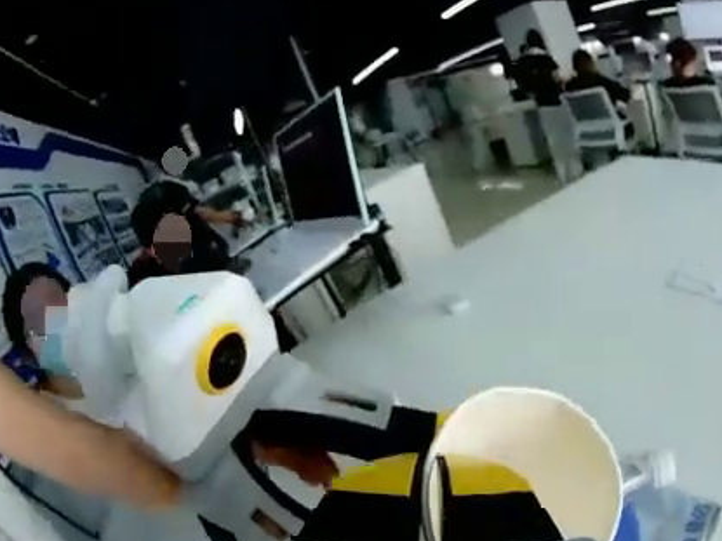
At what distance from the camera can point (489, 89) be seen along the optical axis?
15.096 feet

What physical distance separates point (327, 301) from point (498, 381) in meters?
1.54

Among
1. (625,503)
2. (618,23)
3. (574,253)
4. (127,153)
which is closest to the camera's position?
(625,503)

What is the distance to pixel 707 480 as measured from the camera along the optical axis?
15.5 cm

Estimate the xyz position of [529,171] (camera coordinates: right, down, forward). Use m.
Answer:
(1.961, -1.215, 3.934)

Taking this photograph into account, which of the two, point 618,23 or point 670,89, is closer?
point 670,89

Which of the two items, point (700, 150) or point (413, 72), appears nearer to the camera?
point (700, 150)

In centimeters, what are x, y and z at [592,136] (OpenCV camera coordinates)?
(186.4, -116.5, 247.3)

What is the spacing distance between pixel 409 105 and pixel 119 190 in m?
4.05

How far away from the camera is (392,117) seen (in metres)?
5.01

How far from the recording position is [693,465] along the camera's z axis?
17.5 centimetres

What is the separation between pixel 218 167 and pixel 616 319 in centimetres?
510.9

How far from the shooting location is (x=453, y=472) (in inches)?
3.44

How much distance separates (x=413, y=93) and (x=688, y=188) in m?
4.96

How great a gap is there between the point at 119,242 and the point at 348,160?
3451 mm

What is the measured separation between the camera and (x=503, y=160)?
4423 mm

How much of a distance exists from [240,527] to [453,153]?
17.297 feet

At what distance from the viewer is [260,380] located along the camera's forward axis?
15.8cm

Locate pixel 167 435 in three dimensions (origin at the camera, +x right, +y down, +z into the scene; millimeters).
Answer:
(-73, 57, 111)

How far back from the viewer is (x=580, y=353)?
1.185ft

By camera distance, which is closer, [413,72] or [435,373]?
[435,373]

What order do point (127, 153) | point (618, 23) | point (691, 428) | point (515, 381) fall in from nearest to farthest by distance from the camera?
point (691, 428) < point (515, 381) < point (618, 23) < point (127, 153)

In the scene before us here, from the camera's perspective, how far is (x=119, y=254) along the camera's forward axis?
9.750ft
